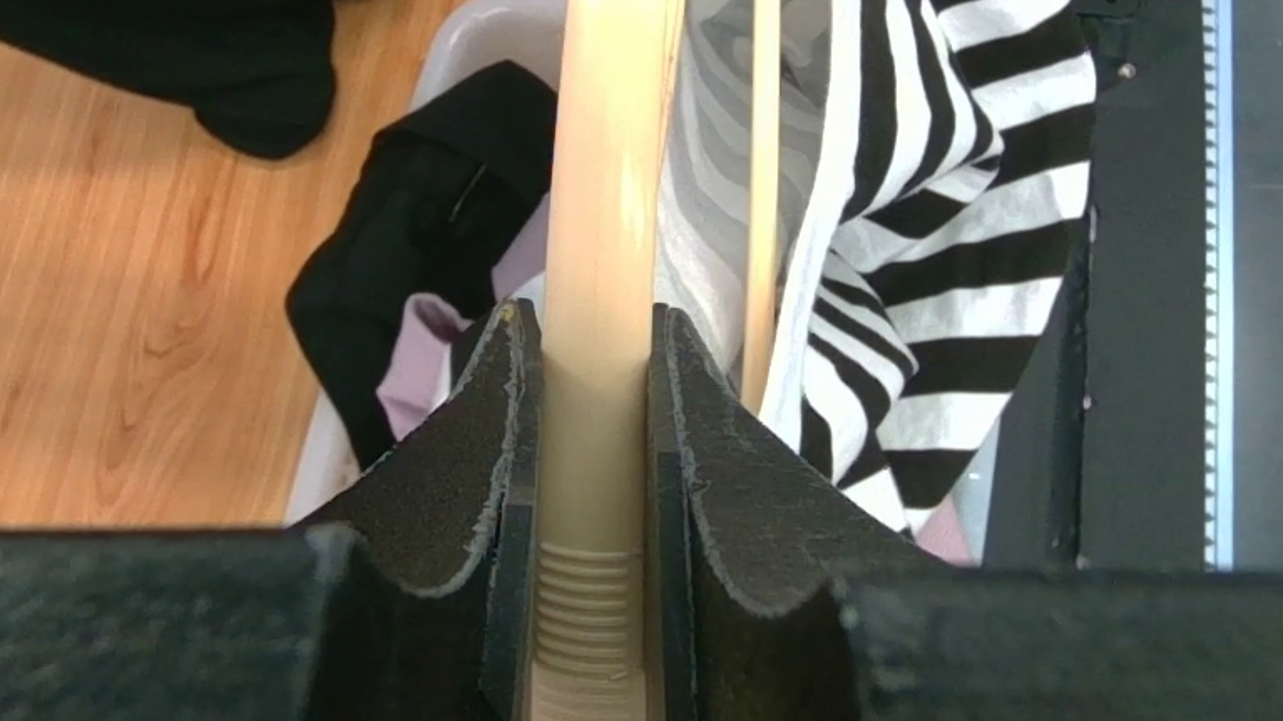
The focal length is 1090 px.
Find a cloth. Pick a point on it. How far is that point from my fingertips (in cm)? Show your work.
Where the fingertips would meet: pixel (603, 338), depth ≈ 14.9 cm
Cloth: pixel (449, 194), depth ≈ 46.3 cm
Ahead = object depth − fingertip depth = 46.3 − 14.9 = 31.4 cm
Right of the fingertips ≈ -6.7 cm
Down from the fingertips ≈ -2.1 cm
Distance = √(ahead² + right² + down²) = √(31.4² + (-6.7)² + (-2.1)²) = 32.2 cm
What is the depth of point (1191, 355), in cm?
51.7
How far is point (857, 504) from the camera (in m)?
0.081
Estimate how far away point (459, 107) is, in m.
0.471
